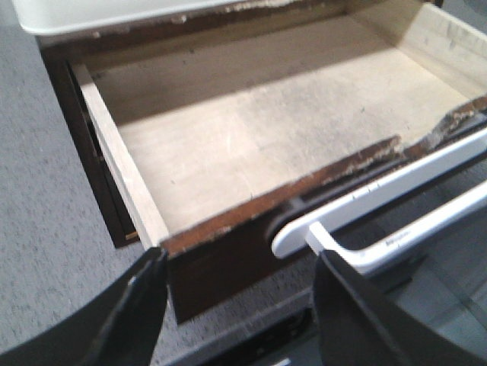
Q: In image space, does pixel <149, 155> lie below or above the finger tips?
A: Pixel <149, 155> appears above the finger tips in the photo.
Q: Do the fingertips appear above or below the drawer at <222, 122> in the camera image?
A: The fingertips appear below the drawer at <222, 122> in the camera image.
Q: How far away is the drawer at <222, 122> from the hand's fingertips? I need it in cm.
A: From the end effector fingertips to the drawer at <222, 122> it is 20.1 centimeters.
